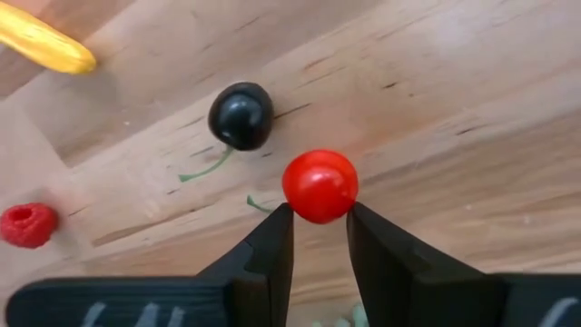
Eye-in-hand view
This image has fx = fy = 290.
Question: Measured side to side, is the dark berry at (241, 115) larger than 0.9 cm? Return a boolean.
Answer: True

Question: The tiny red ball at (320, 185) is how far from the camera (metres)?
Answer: 0.097 m.

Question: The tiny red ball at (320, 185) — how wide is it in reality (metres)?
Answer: 0.027 m.

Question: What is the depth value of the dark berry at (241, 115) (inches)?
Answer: 4.1 in.

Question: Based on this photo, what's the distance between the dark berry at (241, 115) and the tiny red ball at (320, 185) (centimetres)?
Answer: 3.7 cm.

